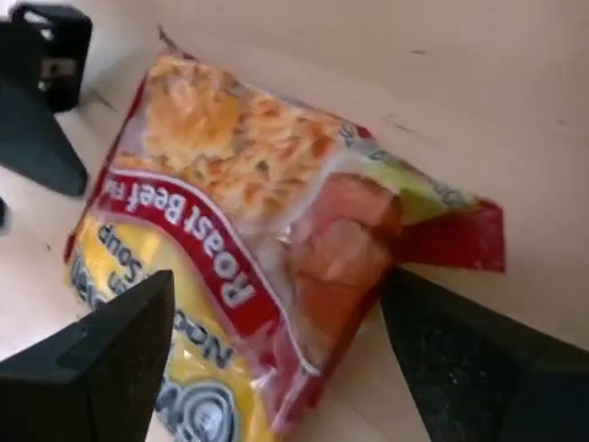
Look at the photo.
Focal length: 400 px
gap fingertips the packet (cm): 2.7
